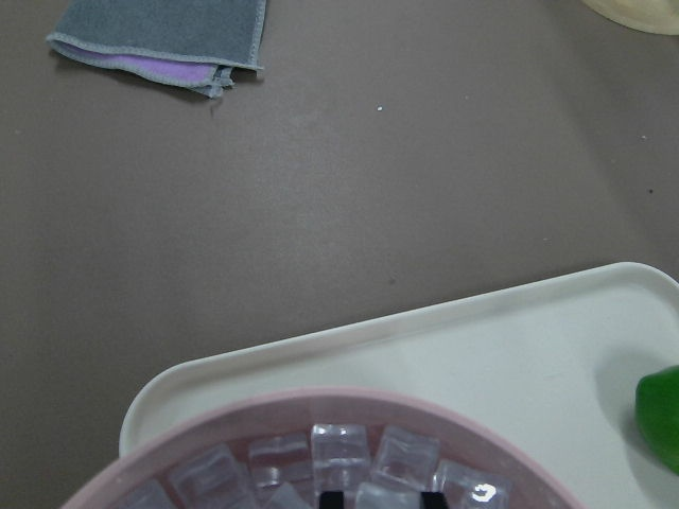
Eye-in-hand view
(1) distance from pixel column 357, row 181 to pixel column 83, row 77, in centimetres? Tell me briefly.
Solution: That's roughly 19.0 centimeters.
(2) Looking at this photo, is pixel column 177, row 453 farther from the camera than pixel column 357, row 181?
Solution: nope
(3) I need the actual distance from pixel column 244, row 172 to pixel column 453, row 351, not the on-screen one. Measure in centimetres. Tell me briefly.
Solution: About 16.1 centimeters.
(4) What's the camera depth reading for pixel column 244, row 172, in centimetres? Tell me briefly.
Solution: Around 29.8 centimeters.
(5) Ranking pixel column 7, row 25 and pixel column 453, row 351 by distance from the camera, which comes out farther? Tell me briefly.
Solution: That's pixel column 7, row 25.
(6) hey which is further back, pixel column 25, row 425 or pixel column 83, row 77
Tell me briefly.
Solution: Looks like pixel column 83, row 77.
